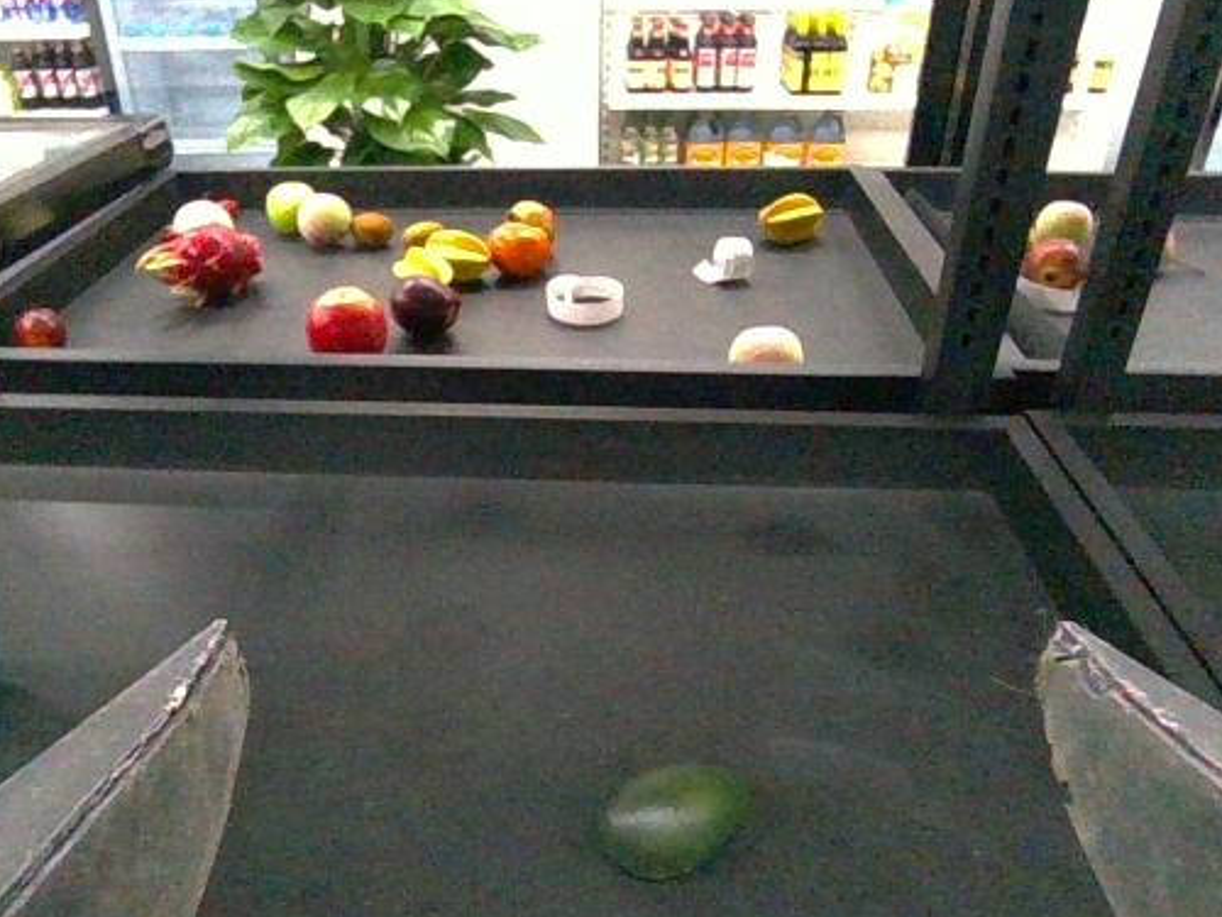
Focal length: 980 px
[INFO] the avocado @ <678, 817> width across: 64 mm.
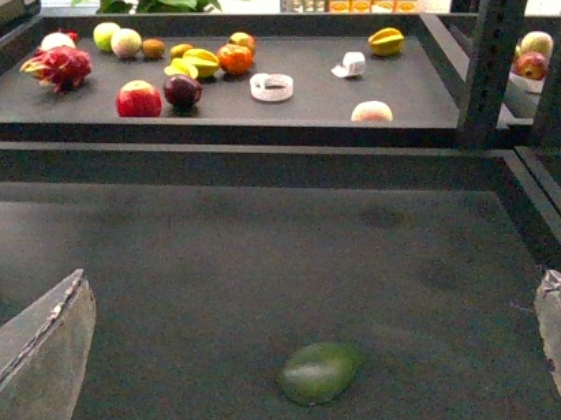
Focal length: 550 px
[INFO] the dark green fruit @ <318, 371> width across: 60 mm.
